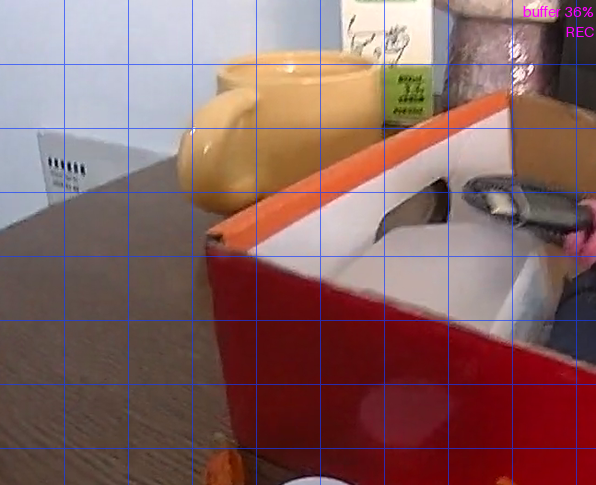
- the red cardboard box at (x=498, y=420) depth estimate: 141 mm
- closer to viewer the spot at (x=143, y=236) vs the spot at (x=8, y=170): the spot at (x=143, y=236)
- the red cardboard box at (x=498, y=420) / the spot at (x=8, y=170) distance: 1422 mm
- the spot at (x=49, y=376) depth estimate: 251 mm
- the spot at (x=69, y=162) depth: 1200 mm
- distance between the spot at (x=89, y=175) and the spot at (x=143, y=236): 857 mm
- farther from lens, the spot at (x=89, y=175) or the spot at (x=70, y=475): the spot at (x=89, y=175)
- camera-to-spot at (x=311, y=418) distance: 180 mm
